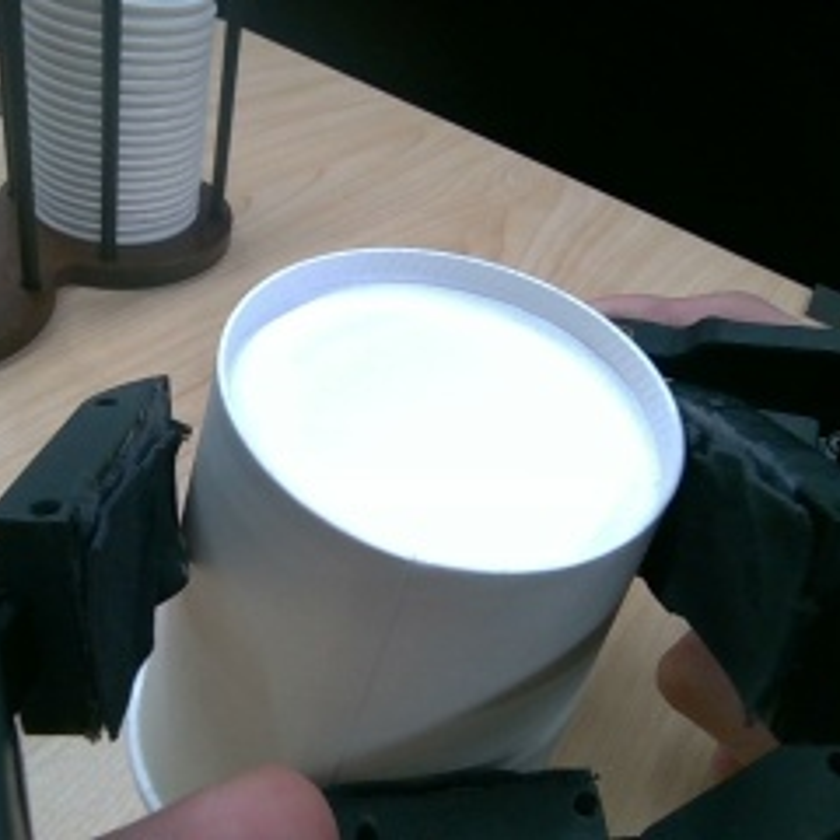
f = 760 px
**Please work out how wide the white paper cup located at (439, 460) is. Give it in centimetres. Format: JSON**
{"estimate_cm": 5.1}

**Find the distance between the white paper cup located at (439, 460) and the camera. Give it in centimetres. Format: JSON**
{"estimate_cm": 8.7}

